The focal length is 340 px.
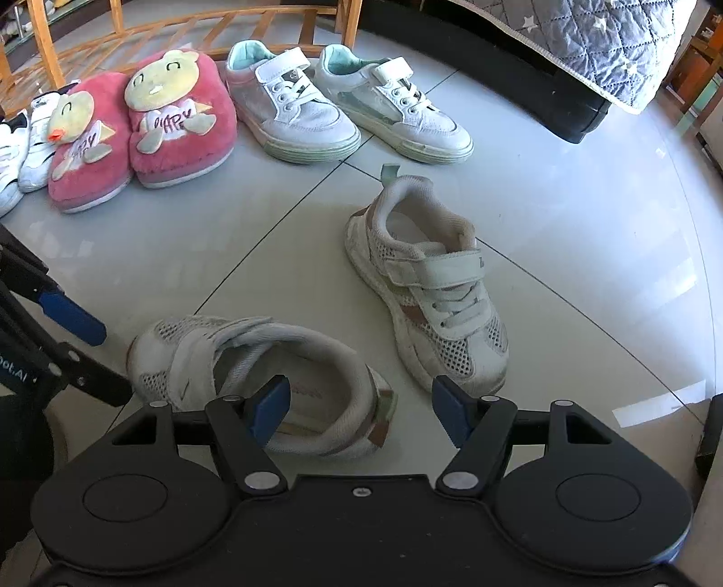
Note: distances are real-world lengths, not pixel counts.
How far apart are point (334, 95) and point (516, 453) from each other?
34.6 cm

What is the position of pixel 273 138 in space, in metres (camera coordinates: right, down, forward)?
(-0.078, -0.145, 0.266)

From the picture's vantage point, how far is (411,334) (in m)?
0.20

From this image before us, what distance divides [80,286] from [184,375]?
163mm

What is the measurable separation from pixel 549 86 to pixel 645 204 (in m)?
0.24

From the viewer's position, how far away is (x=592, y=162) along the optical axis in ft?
1.29

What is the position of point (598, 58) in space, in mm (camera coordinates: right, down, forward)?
(282, -291, 247)

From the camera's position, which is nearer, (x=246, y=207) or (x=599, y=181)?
(x=246, y=207)

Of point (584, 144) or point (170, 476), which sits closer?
point (170, 476)

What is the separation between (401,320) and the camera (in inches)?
8.39

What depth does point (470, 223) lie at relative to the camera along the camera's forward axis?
188 millimetres

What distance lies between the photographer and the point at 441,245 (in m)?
0.21

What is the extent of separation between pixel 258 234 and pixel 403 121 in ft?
0.56

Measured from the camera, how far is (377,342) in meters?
0.22

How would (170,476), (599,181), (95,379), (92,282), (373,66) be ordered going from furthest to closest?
(599,181), (373,66), (92,282), (95,379), (170,476)

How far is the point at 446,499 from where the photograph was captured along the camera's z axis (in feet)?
0.16

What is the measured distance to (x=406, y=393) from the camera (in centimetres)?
21.0

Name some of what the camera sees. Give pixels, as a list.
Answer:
- wooden rack (180, 26)
- quilted grey cover (609, 45)
